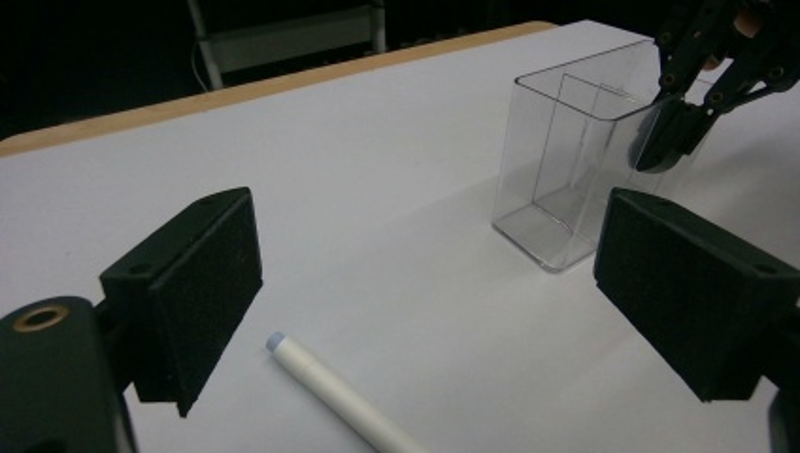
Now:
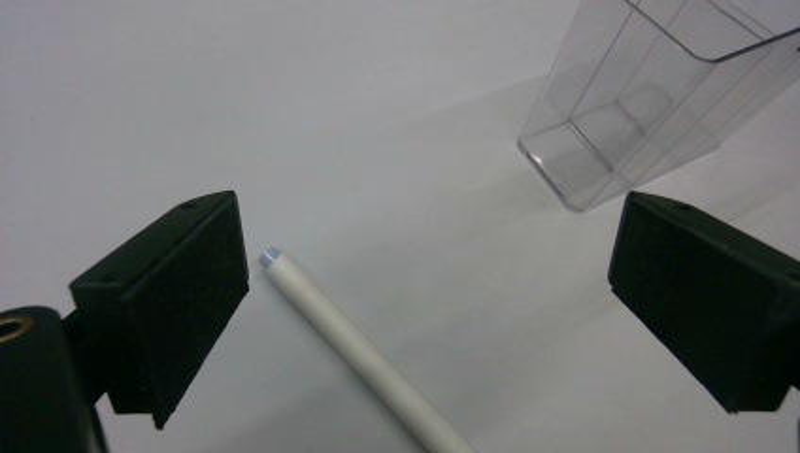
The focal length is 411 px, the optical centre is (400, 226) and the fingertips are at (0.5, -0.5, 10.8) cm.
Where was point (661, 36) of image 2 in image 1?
[588, 121]
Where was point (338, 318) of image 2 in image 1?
[341, 386]
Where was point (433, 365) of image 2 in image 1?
[434, 422]
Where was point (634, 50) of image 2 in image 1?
[569, 139]
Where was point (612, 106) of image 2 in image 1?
[566, 188]
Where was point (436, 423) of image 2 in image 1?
out of view
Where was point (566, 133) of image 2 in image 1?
[534, 212]
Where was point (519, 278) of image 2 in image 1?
[509, 335]
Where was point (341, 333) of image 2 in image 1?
[344, 399]
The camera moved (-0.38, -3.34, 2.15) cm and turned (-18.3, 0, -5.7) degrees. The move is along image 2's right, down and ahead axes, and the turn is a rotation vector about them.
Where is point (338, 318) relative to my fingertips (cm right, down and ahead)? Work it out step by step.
In image 1: (341, 386)
Lens distortion: small
Without the rotation = (341, 386) rotated by (18.3, 0, 5.7) degrees = (337, 241)
Parallax in y = 241 − 318 = -77 px
Pixels from centre = 241 − 226 = 15 px
Depth = (focal length × move down − pixels from centre × move ahead) ÷ parallax = (411 × (-3.34) − 15 × 2.15) ÷ (-77) = (-1372.74 − 32.25) ÷ (-77) = -1404.99 ÷ (-77) = 18.2 cm
Right of the camera = (x − centre x) × depth ÷ focal length = (338 − 400) × 18.2 ÷ 411 = -2.7 cm
Down from the camera = (y − centre y) × depth ÷ focal length = (318 − 226) × 18.2 ÷ 411 = 4.1 cm
Offset = (right, down, depth) − fingertips = (-2.7, 4.1, 18.2) − (0.5, -0.5, 10.8) = (-3.2, 4.6, 7.4) cm
Between the fingers? no
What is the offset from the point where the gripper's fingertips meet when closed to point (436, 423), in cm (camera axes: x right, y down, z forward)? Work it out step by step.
In image 1: out of view, so can't triangulate
Estimated depth ≈ 16.8 cm
Right of the camera = (x − centre x) × depth ÷ focal length = (436 − 400) × 16.8 ÷ 411 = 1.5 cm
Down from the camera = (y − centre y) × depth ÷ focal length = (423 − 226) × 16.8 ÷ 411 = 8.1 cm
Offset = (right, down, depth) − fingertips = (1.5, 8.1, 16.8) − (0.5, -0.5, 10.8) = (1.0, 8.6, 6.0) cm
Between the fingers? no
